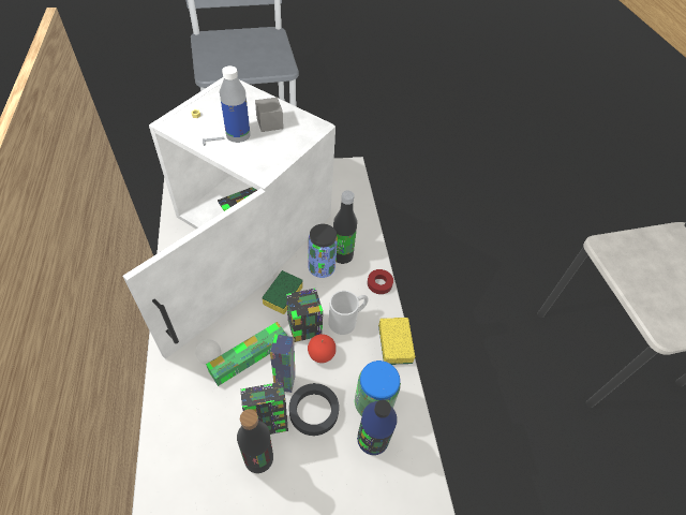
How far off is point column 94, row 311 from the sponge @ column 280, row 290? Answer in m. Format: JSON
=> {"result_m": 0.45}
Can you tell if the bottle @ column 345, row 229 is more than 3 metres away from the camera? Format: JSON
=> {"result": false}
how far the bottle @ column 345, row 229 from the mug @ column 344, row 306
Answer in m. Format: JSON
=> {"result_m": 0.19}
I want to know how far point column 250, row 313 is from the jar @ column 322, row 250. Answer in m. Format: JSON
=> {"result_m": 0.24}
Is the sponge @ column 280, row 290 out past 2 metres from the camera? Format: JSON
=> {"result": false}
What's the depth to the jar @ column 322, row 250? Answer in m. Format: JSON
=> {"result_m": 1.22}
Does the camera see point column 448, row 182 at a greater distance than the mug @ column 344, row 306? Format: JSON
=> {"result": true}
